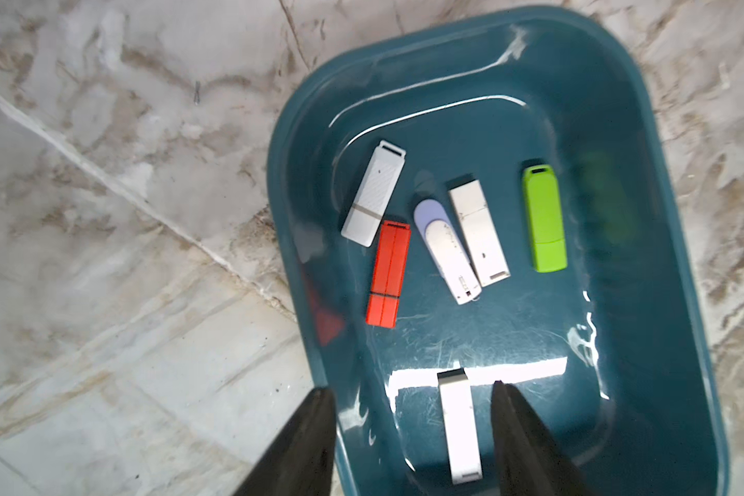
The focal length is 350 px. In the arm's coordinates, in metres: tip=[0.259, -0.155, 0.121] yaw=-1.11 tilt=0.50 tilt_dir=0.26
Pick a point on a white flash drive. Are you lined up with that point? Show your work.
White flash drive: pixel (460, 425)
Where the gripper would land: (397, 300)
Offset right in the image: about 0.036 m
Offset up in the image: about -0.069 m
Image right, in the arm's axes = (cos(yaw), sin(yaw)) = (cos(-1.11), sin(-1.11)) = (0.445, -0.896)
Image up, in the arm's axes = (-sin(yaw), cos(yaw)) = (0.896, 0.445)
Move = offset right * image right + offset up * image up = 0.036 * (0.445, -0.896) + (-0.069) * (0.896, 0.445) = (-0.046, -0.063) m
Target = tip + move = (0.259, -0.155) + (-0.046, -0.063) = (0.213, -0.218) m
Distance to move = sqrt((-0.046)^2 + (-0.063)^2) = 0.078 m
Lined up (within 0.02 m)? 0.078 >= 0.02, so no
